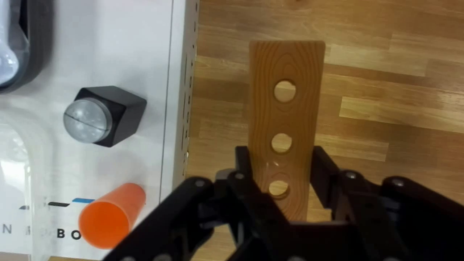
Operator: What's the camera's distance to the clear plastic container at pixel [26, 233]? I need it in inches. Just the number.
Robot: 10.1
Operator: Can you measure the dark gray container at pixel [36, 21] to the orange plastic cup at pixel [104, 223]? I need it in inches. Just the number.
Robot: 6.5
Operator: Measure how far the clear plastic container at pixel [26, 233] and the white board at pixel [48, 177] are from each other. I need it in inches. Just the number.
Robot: 2.4
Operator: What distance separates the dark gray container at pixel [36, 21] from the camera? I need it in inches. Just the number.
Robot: 8.1
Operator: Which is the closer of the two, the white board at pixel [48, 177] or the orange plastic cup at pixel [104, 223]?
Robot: orange plastic cup
